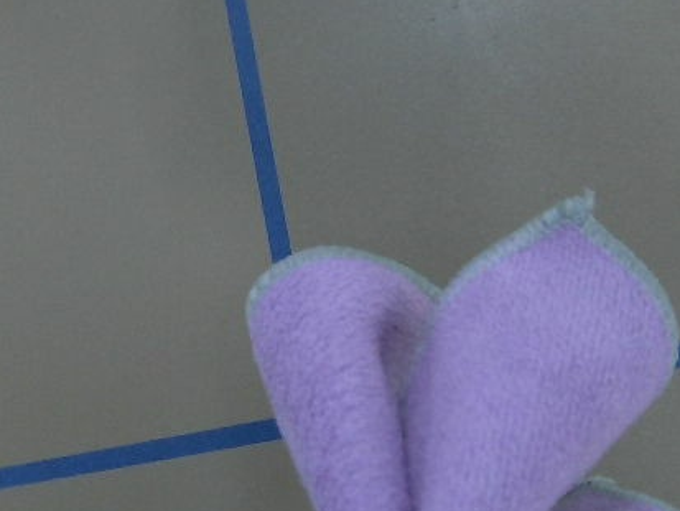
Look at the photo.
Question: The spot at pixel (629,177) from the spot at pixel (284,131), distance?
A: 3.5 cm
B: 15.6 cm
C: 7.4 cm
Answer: B

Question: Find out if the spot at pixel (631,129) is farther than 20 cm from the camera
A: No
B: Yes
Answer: B

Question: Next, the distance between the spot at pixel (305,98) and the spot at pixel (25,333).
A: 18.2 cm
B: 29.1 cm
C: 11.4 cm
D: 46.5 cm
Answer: A

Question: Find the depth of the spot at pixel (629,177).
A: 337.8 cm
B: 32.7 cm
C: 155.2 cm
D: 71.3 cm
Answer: B

